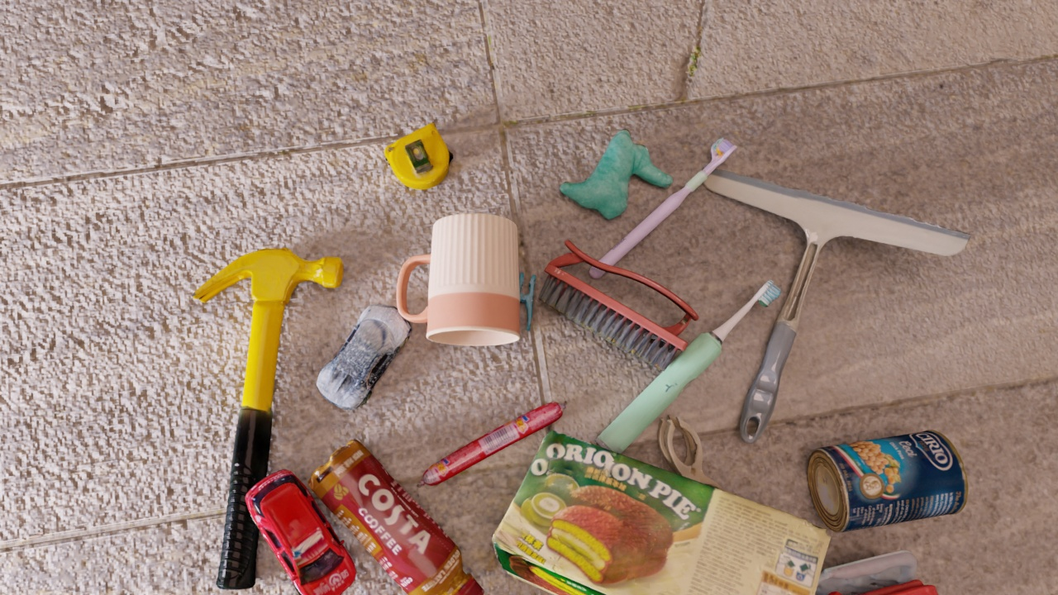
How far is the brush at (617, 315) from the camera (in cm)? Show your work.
Opposite edges: (545, 265), (687, 343)
Actual size across the view ≈ 14.9 cm
Size in pixels = √((687 - 545)² + (343 - 265)²) = 162 px
Focal length ≈ 760 px
Depth = focal length × actual size / size in pixels = 760 × 14.9 / 162 = 69.9 cm
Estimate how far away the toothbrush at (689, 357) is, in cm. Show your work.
Opposite edges: (605, 448), (772, 281)
Actual size across the view ≈ 21.7 cm
Size in pixels = √((772 - 605)² + (448 - 281)²) = 236 px
Depth = focal length × actual size / size in pixels = 760 × 21.7 / 236 = 69.9 cm
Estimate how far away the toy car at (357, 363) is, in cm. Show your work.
Opposite edges: (397, 309), (331, 403)
Actual size across the view ≈ 10.4 cm
Size in pixels = √((397 - 331)² + (403 - 309)²) = 115 px
Depth = focal length × actual size / size in pixels = 760 × 10.4 / 115 = 68.7 cm
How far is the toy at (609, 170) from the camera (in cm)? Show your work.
Opposite edges: (583, 207), (647, 148)
Actual size across the view ≈ 8.5 cm
Size in pixels = √((647 - 583)² + (207 - 148)²) = 87 px
Depth = focal length × actual size / size in pixels = 760 × 8.5 / 87 = 74.3 cm
